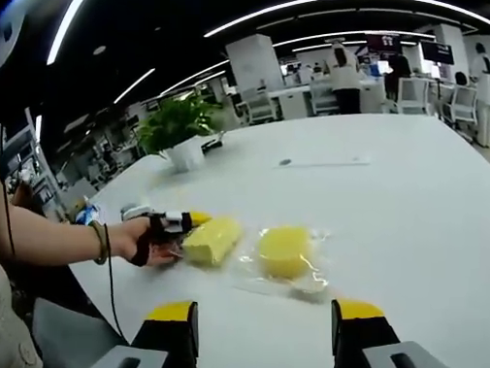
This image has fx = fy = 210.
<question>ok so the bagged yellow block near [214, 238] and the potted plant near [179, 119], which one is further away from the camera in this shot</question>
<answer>the potted plant</answer>
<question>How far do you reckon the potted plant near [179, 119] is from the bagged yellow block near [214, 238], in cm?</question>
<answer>58.4 centimeters</answer>
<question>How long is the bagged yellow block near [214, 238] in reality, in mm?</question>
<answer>113 millimeters</answer>
